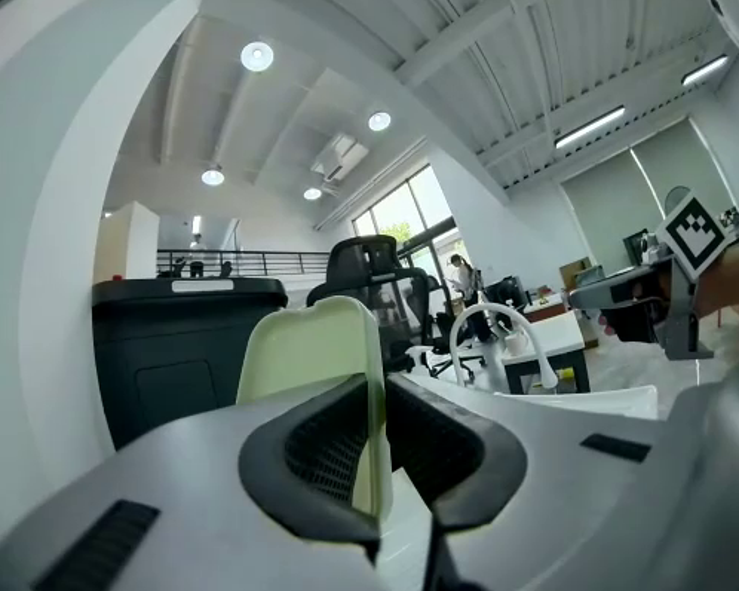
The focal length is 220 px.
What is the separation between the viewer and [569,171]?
314.9 cm

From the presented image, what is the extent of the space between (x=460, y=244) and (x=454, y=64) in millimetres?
4345

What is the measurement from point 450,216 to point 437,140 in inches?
145.12

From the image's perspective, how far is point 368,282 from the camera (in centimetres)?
78.1

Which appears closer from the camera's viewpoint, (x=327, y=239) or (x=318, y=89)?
(x=318, y=89)

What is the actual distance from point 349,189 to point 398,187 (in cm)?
151.4

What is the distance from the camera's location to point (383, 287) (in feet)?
2.71

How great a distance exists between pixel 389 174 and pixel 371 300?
20.307 feet

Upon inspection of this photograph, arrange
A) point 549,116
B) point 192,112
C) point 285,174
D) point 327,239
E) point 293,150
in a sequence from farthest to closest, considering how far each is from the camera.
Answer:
point 327,239
point 285,174
point 293,150
point 192,112
point 549,116

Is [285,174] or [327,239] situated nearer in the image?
[285,174]

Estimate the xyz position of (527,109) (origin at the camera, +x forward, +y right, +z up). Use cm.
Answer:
(179.3, 192.8, 219.5)

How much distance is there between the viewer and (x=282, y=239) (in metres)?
6.56

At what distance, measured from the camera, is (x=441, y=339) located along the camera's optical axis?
2.40m

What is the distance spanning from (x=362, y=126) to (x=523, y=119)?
14.011 feet

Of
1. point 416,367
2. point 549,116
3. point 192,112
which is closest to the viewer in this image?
point 416,367

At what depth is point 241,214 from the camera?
5.76m

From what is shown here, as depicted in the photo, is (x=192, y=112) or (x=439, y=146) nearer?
(x=439, y=146)

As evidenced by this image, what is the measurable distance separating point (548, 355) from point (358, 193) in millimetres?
6466

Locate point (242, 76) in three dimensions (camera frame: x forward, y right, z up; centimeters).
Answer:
(295.1, -268.5, 439.3)

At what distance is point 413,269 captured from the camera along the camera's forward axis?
0.89 m

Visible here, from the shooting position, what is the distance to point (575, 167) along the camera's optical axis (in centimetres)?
304.4

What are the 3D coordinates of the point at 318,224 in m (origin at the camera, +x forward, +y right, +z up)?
(7.320, -1.772, 2.397)

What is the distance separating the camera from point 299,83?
3479 millimetres
